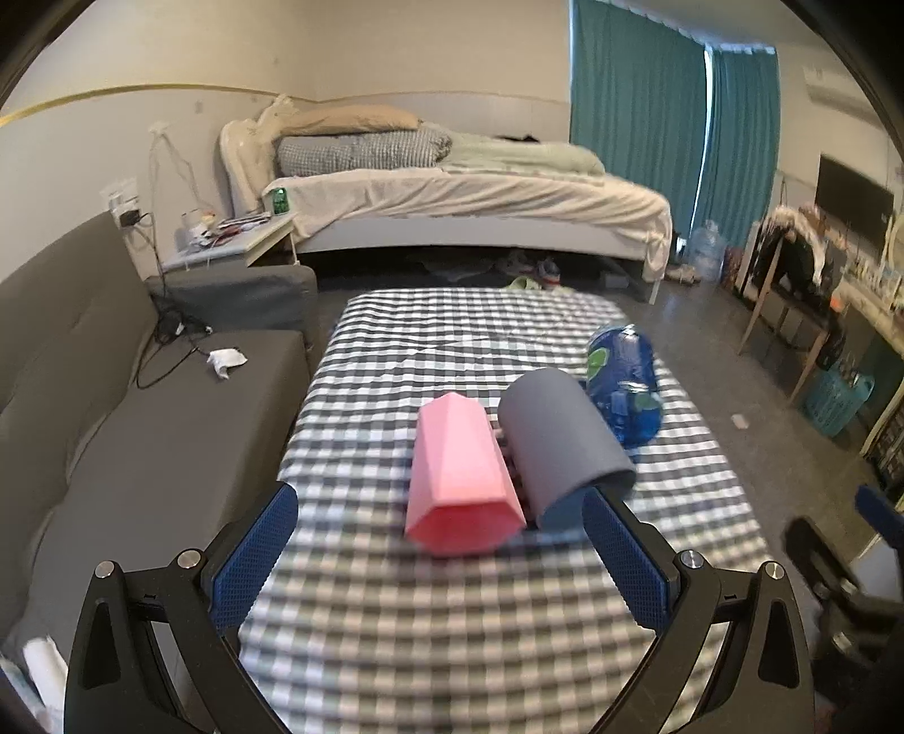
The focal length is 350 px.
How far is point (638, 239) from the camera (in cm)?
137.4
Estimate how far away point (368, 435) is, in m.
0.275
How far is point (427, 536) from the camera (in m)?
0.184
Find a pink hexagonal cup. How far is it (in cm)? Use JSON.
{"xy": [463, 500], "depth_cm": 16.8}
